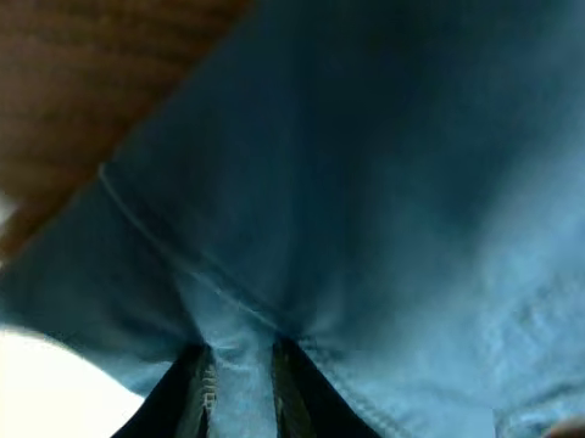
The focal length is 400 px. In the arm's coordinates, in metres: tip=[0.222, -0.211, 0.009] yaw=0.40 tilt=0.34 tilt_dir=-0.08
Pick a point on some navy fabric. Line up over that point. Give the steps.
Navy fabric: at (397, 183)
Spot straight below the gripper: (226, 326)
Gap right in the image ≈ 0.044 m
Gap up in the image ≈ 0.035 m
Image right, in the arm's axes = (cos(yaw), sin(yaw)) = (cos(0.40), sin(0.40)) = (0.921, 0.389)
Image up, in the arm's axes = (-sin(yaw), cos(yaw)) = (-0.389, 0.921)
Move = gap right × image right + gap up × image up = 0.044 × (0.921, 0.389) + 0.035 × (-0.389, 0.921) = (0.027, 0.049) m
Goal = tip + move = (0.222, -0.211) + (0.027, 0.049) = (0.249, -0.162) m
Distance to move = √(0.027² + 0.049²) = 0.056 m
Lined up already (within 0.02 m)? 0.056 ≥ 0.02, so no
